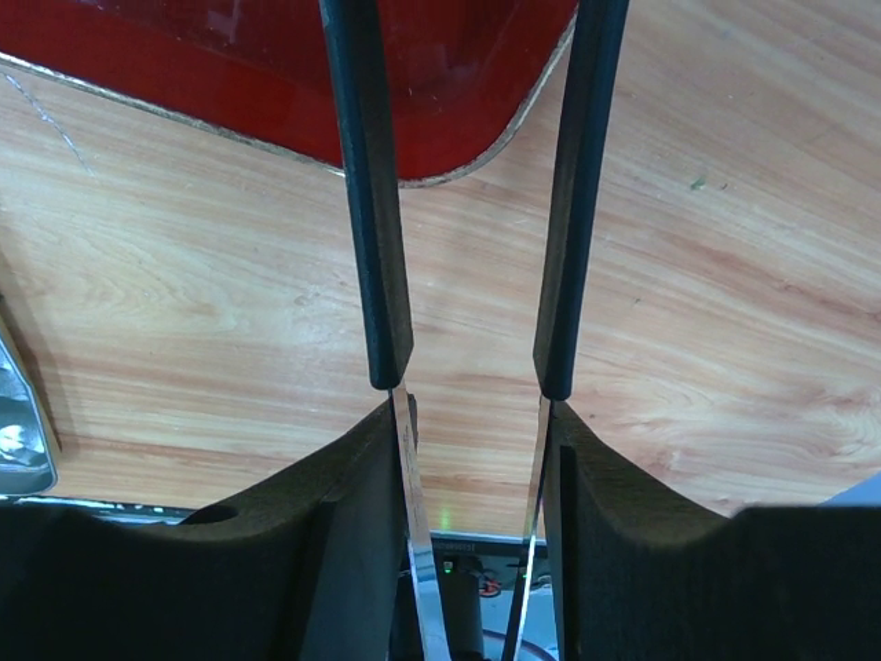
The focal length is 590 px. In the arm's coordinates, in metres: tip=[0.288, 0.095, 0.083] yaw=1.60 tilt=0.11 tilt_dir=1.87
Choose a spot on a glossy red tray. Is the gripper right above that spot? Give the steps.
Glossy red tray: at (215, 58)
Going straight down, the gripper lands at: (460, 239)
Gap right in the picture ≈ -0.055 m
Gap up in the picture ≈ 0.065 m
Picture right, in the arm's axes = (cos(yaw), sin(yaw)) = (cos(1.60), sin(1.60)) = (-0.029, 1.000)
Picture up, in the arm's axes = (-sin(yaw), cos(yaw)) = (-1.000, -0.029)
Move = gap right × picture right + gap up × picture up = -0.055 × (-0.029, 1.000) + 0.065 × (-1.000, -0.029) = (-0.063, -0.057) m
New position = tip + move = (0.288, 0.095) + (-0.063, -0.057) = (0.225, 0.038) m
Length of the move = √((-0.063)² + (-0.057)²) = 0.085 m
Lined up (within 0.02 m)? 0.085 ≥ 0.02, so no
